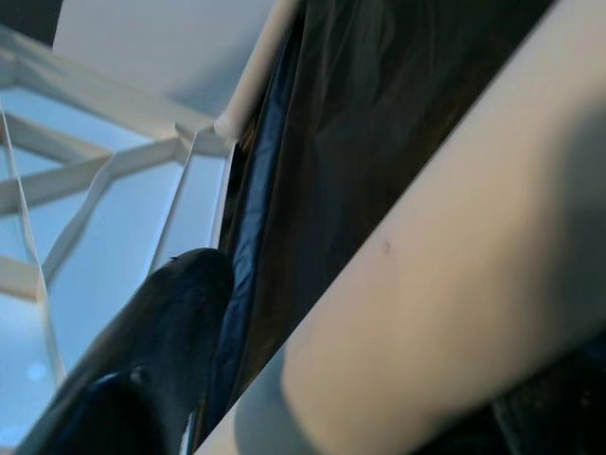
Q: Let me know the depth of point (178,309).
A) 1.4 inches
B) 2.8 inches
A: B)
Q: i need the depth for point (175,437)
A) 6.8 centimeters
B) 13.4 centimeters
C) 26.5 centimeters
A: A)
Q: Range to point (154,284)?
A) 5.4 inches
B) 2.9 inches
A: B)
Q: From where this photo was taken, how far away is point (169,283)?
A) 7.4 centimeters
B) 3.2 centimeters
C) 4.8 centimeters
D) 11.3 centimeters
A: A)
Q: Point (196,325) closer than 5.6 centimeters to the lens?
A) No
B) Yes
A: A)
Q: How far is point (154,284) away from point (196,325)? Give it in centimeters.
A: 1.1 centimeters
